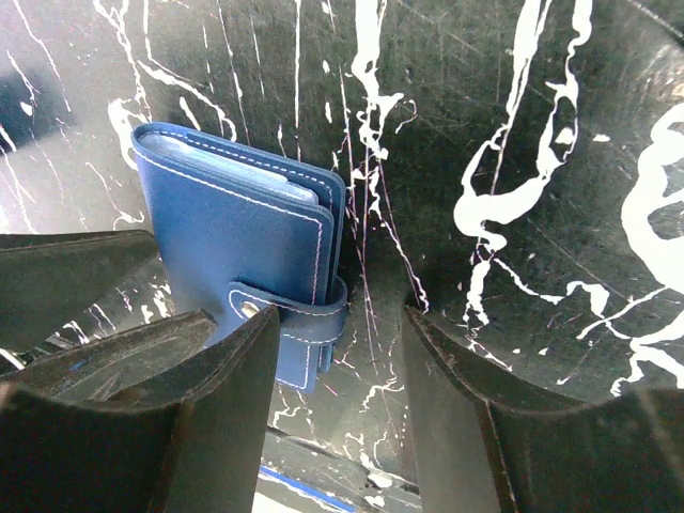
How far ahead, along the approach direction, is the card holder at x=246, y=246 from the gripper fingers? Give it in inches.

about 0.4 in

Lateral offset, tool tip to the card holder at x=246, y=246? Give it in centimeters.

3.0 cm left

